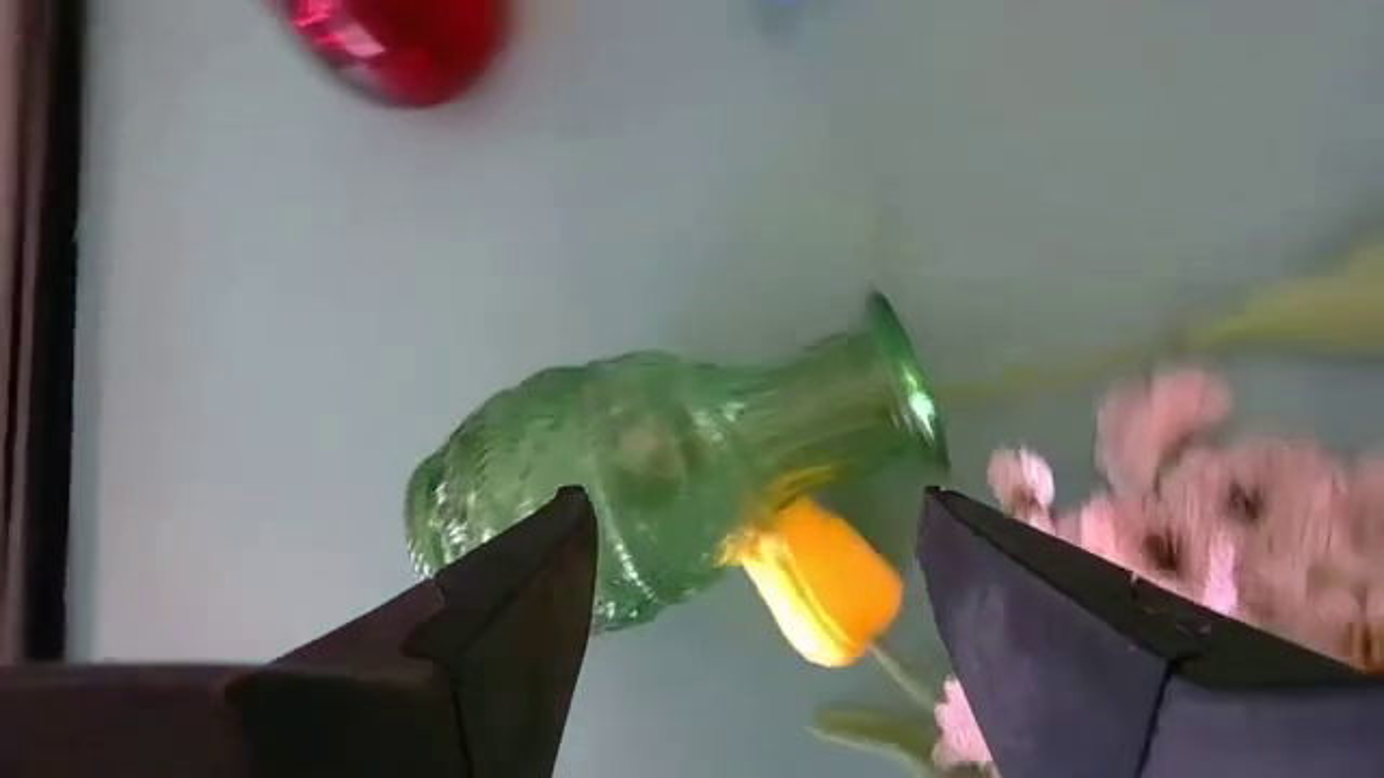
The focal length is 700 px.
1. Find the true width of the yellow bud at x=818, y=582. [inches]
1.6in
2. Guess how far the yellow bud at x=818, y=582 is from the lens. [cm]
17.8cm
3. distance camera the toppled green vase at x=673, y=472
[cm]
16.2cm
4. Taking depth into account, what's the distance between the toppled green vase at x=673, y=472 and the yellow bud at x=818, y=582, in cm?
4.9cm
